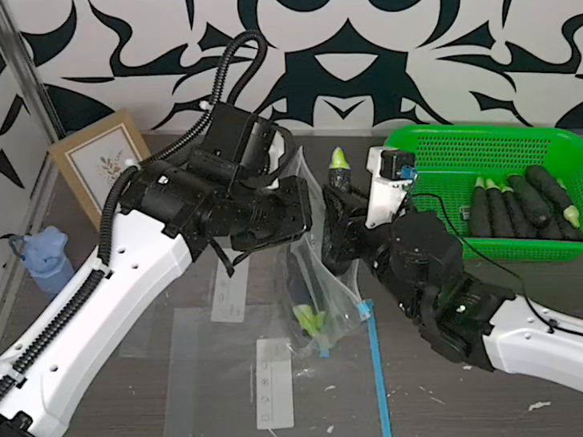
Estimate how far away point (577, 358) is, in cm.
52.5
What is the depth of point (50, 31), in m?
1.088
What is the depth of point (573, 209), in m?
1.051
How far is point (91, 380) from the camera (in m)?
0.469
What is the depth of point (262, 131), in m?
0.587
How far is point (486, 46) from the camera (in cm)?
112.7
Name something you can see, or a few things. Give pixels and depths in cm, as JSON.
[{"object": "near clear zip-top bag", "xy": [302, 409], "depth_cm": 88.6}]
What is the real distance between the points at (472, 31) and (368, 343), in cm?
58.6
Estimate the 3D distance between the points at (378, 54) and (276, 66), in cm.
19.2
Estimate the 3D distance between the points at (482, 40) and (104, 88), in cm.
71.7
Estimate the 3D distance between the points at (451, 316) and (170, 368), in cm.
48.6
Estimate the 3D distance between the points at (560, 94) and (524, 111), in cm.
7.3
